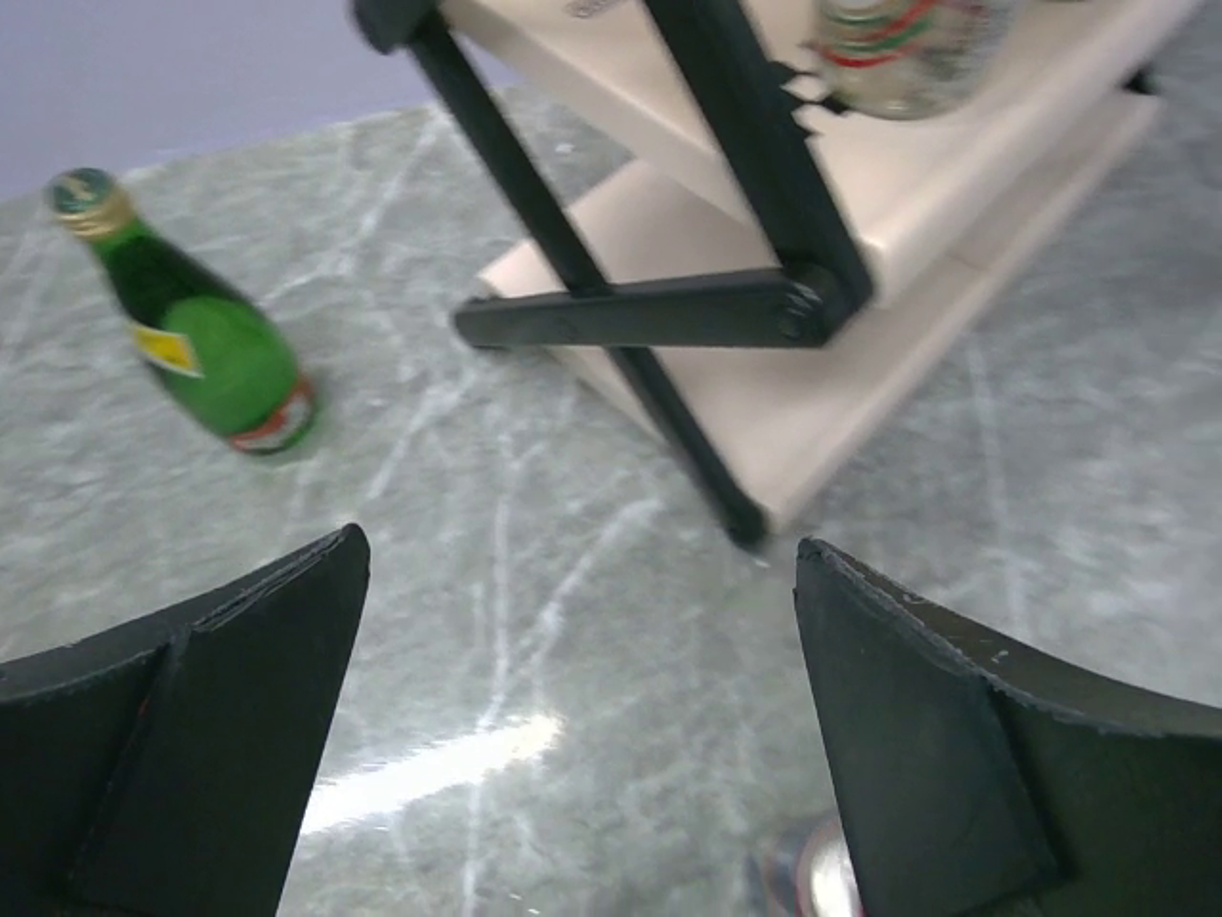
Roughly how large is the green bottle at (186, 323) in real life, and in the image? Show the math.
True size ~ 18.1 cm
Edges: (50, 187), (301, 438)
Size in the image = sqrt((301 - 50)**2 + (438 - 187)**2) = 355 px
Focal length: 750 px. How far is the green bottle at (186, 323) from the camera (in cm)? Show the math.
Distance from the camera = focal length * true size / size in the image = 750 * 18.1 / 355 = 38.2 cm
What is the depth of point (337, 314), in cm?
50.5
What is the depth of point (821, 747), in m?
0.38
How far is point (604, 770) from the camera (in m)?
0.37
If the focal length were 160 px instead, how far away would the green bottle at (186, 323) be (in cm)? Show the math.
Distance from the camera = focal length * true size / size in the image = 160 * 18.1 / 355 = 8.2 cm
